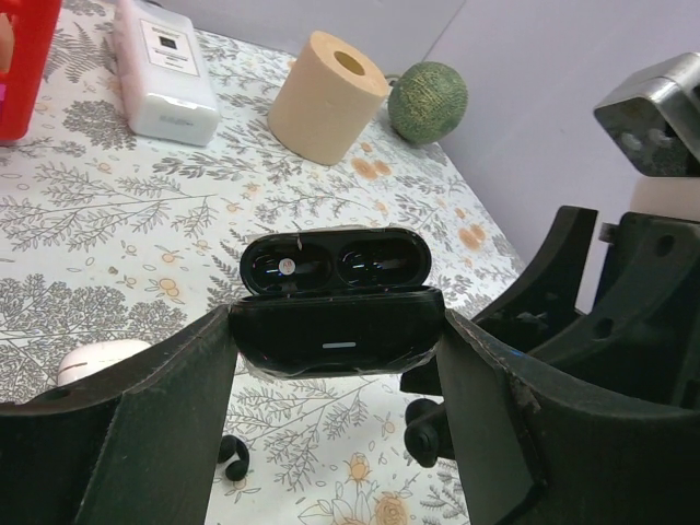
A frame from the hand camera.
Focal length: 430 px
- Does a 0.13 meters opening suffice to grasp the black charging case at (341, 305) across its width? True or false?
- True.
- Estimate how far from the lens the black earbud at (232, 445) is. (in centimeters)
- The z-distance from the camera to the black earbud at (232, 445) is 26.3 centimeters.
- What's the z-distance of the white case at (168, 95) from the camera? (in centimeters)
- The white case at (168, 95) lies at roughly 37.1 centimeters from the camera.
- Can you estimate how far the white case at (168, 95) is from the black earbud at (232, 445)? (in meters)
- The distance of the black earbud at (232, 445) from the white case at (168, 95) is about 0.292 meters.
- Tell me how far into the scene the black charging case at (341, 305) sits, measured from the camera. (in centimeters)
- The black charging case at (341, 305) sits 12.6 centimeters from the camera.
